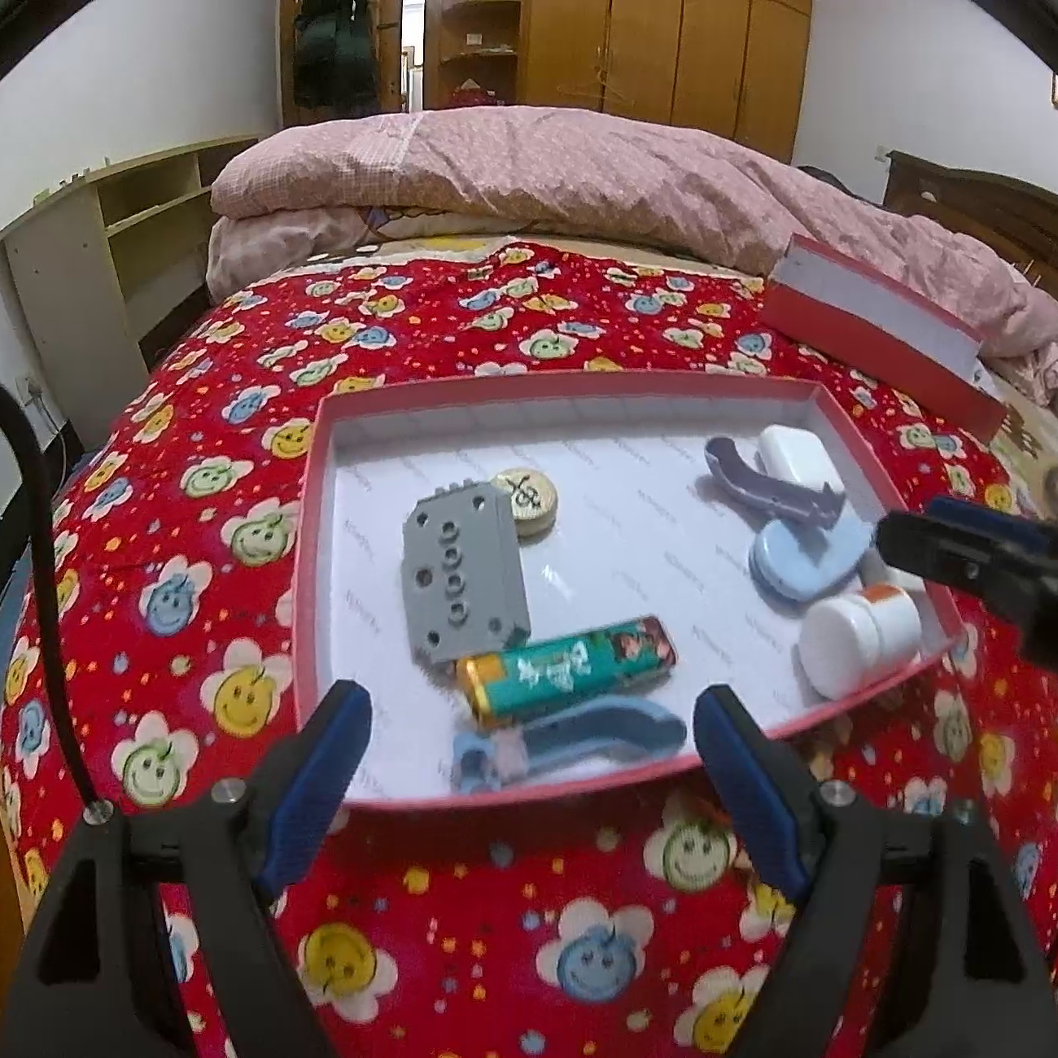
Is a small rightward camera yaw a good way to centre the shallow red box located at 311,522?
no
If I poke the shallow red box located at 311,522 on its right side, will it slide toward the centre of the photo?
no
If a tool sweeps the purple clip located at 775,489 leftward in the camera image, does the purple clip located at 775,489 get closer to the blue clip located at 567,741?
yes
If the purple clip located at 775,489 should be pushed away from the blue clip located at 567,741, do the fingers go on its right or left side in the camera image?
left
